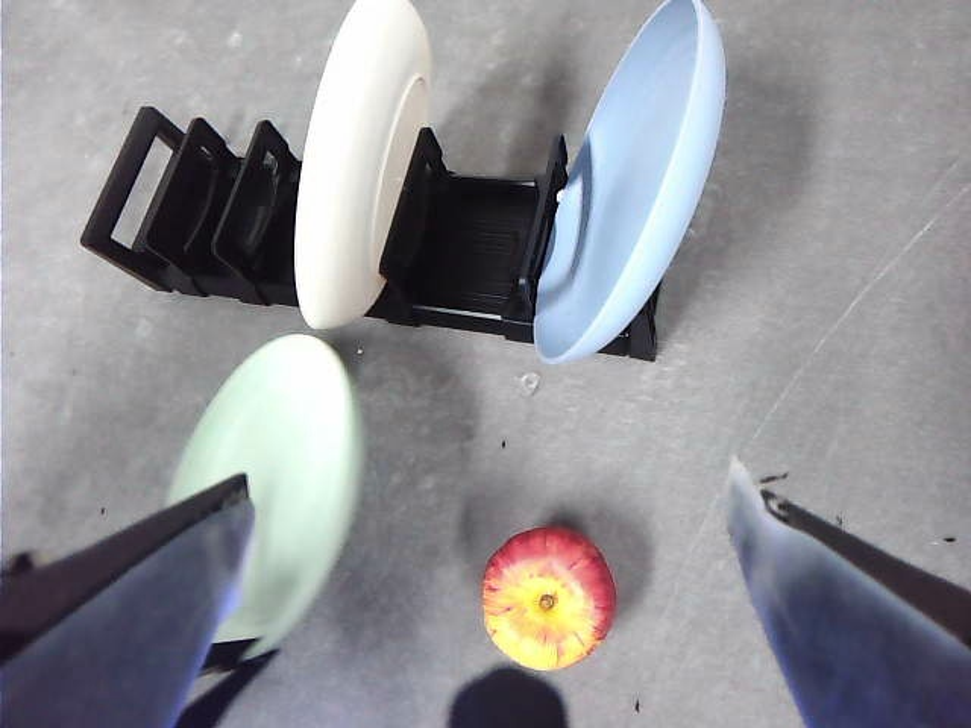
horizontal and vertical fingertip correction for the apple: 2.6 cm to the right; 15.6 cm down.
the black mount L/R of the fingertips: Left.
the black mount camera distance: 48.3 cm.
the apple camera distance: 34.4 cm.
